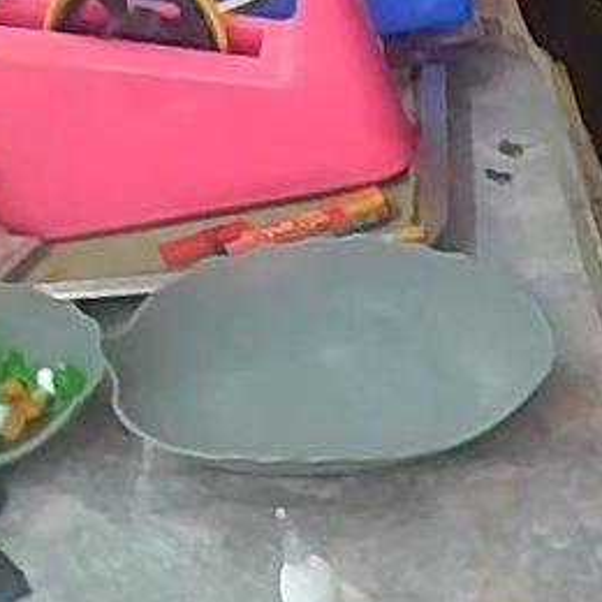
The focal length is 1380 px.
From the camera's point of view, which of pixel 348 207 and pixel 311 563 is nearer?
pixel 311 563

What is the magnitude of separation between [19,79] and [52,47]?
20 mm

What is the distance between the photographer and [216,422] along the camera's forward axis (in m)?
0.533

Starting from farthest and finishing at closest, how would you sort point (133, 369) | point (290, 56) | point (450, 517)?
point (290, 56)
point (133, 369)
point (450, 517)

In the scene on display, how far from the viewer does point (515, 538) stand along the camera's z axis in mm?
466

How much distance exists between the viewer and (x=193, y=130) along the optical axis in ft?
2.042

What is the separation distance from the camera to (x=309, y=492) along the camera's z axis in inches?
19.62

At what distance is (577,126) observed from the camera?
2.216ft

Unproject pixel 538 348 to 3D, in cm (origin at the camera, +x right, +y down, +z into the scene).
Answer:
(8.7, 1.7, 50.2)

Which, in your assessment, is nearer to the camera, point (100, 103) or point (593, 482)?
point (593, 482)

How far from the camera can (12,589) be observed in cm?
48.6

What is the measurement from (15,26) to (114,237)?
0.106 m

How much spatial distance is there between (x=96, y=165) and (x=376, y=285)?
156mm

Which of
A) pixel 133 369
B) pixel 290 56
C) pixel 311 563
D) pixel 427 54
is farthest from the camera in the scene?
pixel 427 54

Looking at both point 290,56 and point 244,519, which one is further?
point 290,56

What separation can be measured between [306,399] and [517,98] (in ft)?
0.747

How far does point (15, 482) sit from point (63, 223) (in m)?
0.163

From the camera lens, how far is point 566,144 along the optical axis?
0.655 metres

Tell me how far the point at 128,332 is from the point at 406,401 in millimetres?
112

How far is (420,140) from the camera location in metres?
0.662

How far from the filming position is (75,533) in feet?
1.644

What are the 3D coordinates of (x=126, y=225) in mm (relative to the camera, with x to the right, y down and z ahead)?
(-82, -35, 649)

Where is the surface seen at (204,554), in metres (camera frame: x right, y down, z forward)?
(-0.034, 0.089, 0.483)
